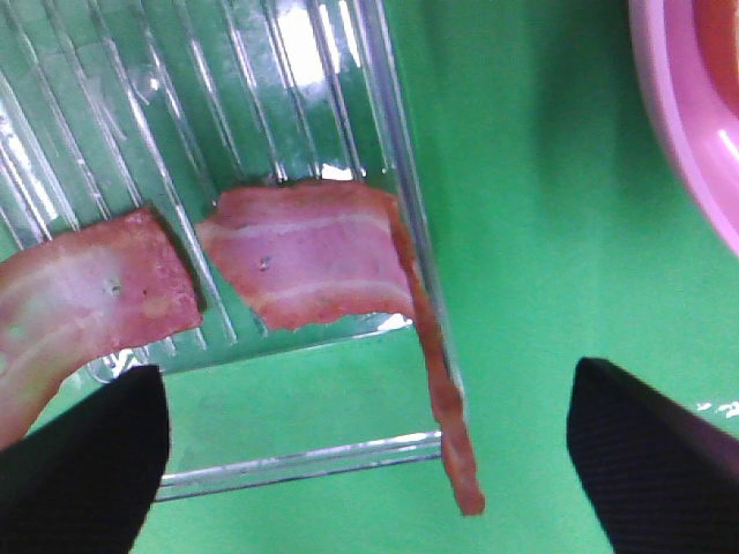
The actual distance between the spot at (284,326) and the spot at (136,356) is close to 5.5 centimetres.
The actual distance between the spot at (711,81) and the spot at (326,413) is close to 15.7 centimetres.
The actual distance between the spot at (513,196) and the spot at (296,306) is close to 7.5 centimetres.
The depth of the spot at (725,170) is 14.8 centimetres.
